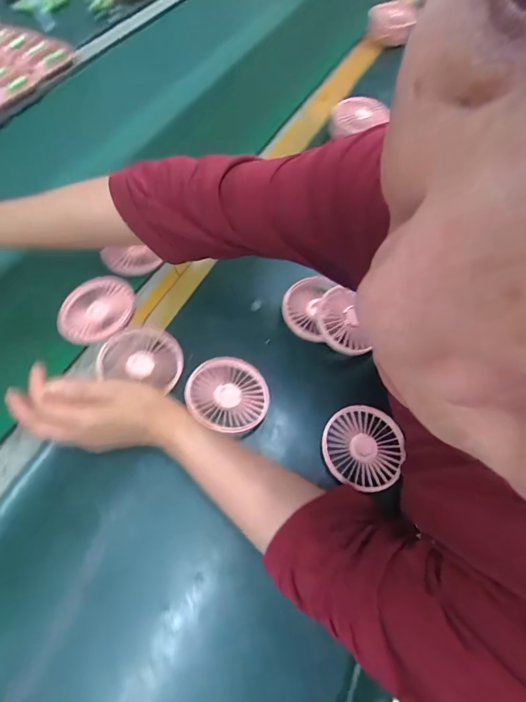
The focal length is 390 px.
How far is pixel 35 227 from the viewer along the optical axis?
0.388 m

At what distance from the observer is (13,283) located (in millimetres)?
509

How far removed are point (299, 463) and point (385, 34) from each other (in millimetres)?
851

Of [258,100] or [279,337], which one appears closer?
[279,337]

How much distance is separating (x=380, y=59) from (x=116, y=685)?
1.009 m

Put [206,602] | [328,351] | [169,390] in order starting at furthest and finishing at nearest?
[328,351] > [169,390] > [206,602]

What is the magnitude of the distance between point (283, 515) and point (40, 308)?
0.434m

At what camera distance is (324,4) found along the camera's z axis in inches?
33.78

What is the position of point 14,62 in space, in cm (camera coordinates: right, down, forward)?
(-42.7, -49.7, 66.7)

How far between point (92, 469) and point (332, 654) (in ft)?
0.907

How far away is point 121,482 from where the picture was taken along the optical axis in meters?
0.397

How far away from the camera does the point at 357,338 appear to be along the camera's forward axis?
1.525ft

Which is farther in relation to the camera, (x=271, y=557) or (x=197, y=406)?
(x=197, y=406)

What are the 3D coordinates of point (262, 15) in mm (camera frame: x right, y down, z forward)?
(-1, -711, 822)

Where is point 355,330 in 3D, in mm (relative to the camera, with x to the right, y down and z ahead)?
(110, -25, 466)

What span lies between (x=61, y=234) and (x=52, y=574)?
32.9cm

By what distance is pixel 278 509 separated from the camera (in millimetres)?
341

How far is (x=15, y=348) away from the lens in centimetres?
52.7

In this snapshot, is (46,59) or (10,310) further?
(46,59)

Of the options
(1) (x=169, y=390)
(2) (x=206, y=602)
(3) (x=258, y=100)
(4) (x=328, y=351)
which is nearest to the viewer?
(2) (x=206, y=602)

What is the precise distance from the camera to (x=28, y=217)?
0.381 metres

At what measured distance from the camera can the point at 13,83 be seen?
645mm

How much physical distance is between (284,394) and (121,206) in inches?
10.58
